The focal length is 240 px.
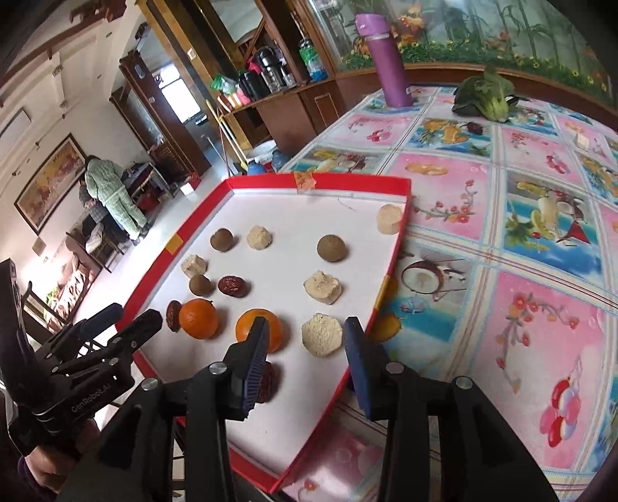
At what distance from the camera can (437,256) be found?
6.77 inches

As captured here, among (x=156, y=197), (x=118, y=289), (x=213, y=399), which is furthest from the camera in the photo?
(x=156, y=197)

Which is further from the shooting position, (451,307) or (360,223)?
(360,223)

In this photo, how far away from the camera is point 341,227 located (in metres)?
0.224

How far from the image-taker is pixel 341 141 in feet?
1.167

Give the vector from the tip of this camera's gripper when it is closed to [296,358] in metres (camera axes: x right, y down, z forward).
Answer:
(-0.008, 0.031, 0.026)

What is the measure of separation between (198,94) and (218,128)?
0.424 metres

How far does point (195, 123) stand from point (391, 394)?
5.149 meters

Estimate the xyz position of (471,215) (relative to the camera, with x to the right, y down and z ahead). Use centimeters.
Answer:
(15.3, -4.3, 18.1)

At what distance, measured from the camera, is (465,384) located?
0.062 metres

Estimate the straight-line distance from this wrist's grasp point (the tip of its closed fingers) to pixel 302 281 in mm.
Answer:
71

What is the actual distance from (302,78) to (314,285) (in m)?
1.582

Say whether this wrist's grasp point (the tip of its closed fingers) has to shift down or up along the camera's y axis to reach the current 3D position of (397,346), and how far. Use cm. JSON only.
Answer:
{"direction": "down", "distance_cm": 2.0}

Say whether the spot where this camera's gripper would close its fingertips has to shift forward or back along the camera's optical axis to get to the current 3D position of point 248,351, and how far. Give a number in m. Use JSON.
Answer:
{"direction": "back", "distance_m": 0.039}

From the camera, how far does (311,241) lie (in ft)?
0.736

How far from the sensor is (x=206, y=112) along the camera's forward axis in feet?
5.842

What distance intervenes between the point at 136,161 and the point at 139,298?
508.1 cm

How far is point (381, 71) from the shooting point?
35.7 centimetres

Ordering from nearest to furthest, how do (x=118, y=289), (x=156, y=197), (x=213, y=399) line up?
(x=213, y=399) < (x=118, y=289) < (x=156, y=197)

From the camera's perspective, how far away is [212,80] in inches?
56.40

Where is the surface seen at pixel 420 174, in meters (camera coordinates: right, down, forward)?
(0.132, -0.100, 0.241)

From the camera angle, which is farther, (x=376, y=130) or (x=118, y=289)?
(x=118, y=289)

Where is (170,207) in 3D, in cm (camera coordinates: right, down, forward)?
(-197.0, -78.0, 300.1)

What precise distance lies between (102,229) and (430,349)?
3936 mm

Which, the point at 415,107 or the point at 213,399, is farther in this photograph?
the point at 415,107

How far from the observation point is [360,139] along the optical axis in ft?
1.144

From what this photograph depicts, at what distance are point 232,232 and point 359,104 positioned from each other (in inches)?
16.08
